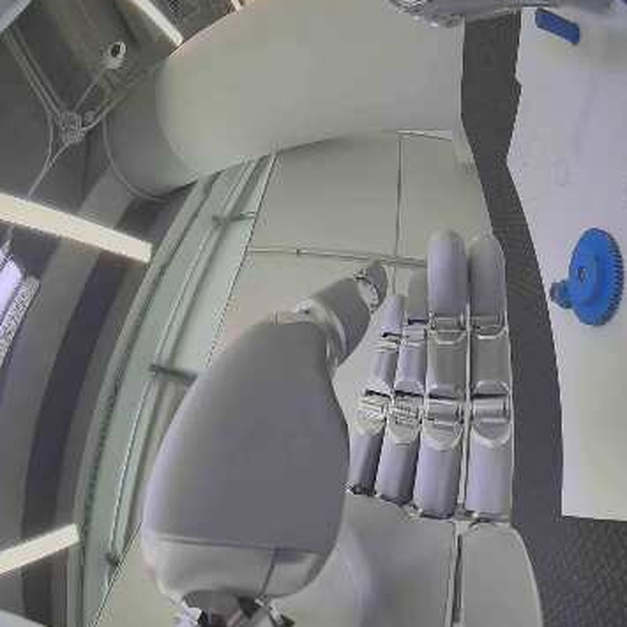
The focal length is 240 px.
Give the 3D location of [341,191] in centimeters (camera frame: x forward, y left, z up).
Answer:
(134.0, -15.6, 56.9)

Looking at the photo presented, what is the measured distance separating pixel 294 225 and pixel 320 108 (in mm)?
529

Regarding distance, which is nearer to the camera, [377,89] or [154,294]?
[377,89]

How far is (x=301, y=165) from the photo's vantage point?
152.7 cm

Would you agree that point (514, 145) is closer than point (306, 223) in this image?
Yes

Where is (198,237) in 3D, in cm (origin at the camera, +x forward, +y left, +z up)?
(189.4, 96.3, 53.0)

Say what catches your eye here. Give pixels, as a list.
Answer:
- gear (592,267)

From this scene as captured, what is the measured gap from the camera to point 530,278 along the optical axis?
0.726 feet

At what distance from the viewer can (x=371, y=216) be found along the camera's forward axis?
4.023ft

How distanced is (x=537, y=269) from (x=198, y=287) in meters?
1.82

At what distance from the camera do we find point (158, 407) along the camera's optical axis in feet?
4.03

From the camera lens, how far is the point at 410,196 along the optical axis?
123.3 cm

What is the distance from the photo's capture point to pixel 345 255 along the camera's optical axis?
45.63 inches

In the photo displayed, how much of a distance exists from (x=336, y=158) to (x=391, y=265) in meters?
0.78

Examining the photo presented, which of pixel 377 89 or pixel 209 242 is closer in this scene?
pixel 377 89

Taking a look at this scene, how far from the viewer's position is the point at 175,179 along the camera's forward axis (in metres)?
1.54

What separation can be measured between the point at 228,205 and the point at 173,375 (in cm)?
133.4

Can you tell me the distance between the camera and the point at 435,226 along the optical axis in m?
1.12
